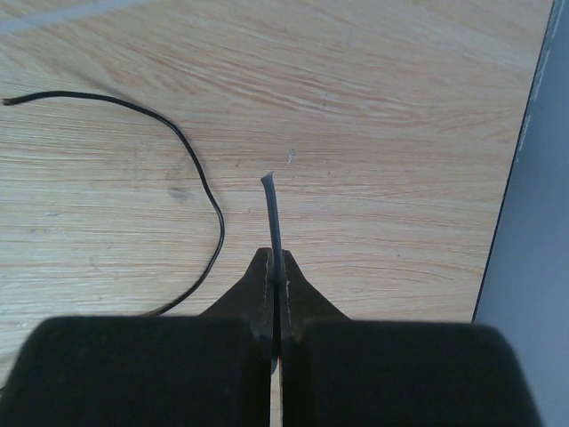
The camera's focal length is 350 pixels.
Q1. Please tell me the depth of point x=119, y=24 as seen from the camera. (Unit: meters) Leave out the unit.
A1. 0.171

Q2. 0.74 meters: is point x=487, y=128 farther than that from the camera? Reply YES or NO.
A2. NO

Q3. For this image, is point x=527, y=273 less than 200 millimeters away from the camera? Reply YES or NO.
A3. NO

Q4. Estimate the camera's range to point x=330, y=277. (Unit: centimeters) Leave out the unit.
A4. 26.9

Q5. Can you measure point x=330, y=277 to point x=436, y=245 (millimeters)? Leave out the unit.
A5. 110

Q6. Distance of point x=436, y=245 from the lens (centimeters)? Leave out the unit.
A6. 31.0

